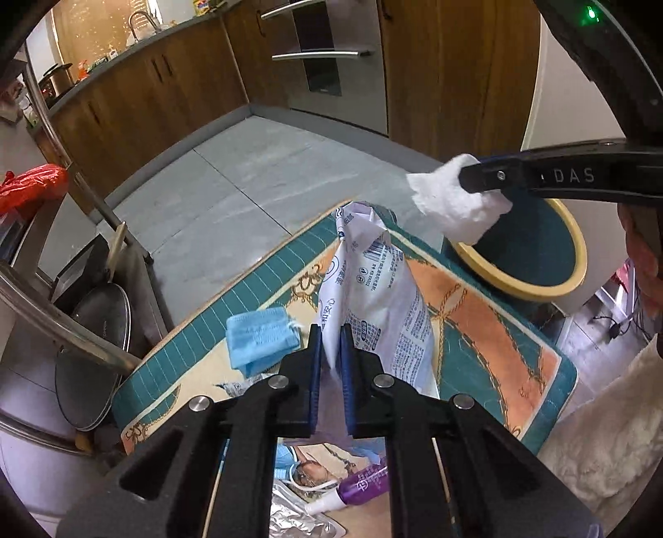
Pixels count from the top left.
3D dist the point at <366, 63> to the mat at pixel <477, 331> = 29.6 in
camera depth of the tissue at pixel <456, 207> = 6.1 in
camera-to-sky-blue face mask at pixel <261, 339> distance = 10.0 in
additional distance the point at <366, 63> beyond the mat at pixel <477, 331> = 12.6 in
